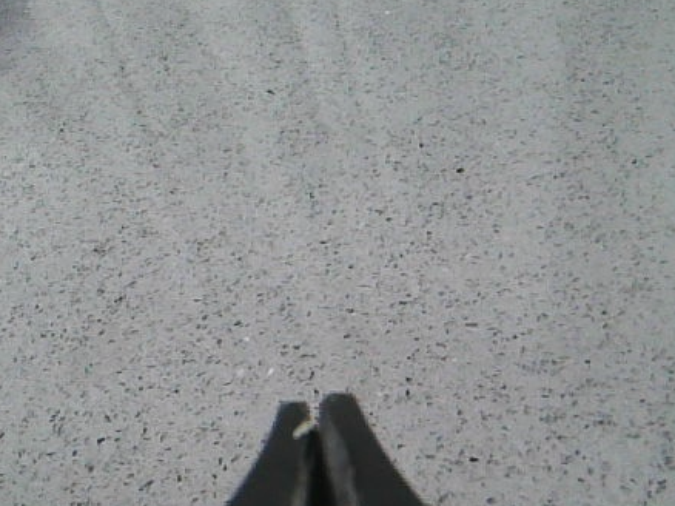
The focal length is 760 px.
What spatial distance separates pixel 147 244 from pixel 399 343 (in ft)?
0.426

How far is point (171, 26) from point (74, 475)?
0.317m

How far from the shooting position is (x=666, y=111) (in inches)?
14.01

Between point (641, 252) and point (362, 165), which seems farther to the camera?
point (362, 165)

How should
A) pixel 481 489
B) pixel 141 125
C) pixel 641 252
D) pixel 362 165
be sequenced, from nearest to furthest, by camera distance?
1. pixel 481 489
2. pixel 641 252
3. pixel 362 165
4. pixel 141 125

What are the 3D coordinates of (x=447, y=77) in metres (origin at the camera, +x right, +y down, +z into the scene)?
(0.058, -0.092, 0.401)

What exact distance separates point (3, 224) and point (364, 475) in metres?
0.327

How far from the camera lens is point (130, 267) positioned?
333mm

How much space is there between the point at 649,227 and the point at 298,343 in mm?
147

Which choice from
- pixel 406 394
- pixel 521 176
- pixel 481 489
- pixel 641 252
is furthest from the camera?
pixel 521 176

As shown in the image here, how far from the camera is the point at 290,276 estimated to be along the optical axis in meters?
0.315

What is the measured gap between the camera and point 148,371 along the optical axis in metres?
0.290

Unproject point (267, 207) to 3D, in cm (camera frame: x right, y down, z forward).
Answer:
(-3.2, -2.1, 34.8)

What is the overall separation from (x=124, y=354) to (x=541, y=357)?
0.520 feet

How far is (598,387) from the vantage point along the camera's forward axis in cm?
25.9

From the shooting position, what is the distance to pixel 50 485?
0.855 ft

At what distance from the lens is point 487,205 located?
1.078ft

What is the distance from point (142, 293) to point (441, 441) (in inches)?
5.61

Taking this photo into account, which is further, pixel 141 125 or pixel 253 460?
pixel 141 125

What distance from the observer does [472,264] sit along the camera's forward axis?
0.306 m

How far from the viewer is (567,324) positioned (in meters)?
0.279

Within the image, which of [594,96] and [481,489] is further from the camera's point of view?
[594,96]

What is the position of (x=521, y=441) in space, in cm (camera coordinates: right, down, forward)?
(5.9, 6.1, 24.8)
